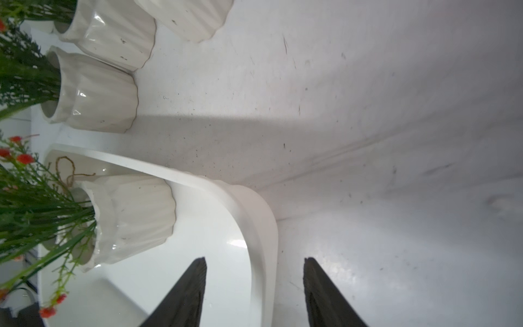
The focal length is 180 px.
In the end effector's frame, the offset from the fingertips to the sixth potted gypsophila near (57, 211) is 18.4 cm left, 2.6 cm down and 6.9 cm forward.
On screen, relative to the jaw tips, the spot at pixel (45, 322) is lower.
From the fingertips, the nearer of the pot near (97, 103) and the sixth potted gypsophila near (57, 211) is the sixth potted gypsophila.
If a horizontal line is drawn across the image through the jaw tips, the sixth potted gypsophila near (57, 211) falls above it.
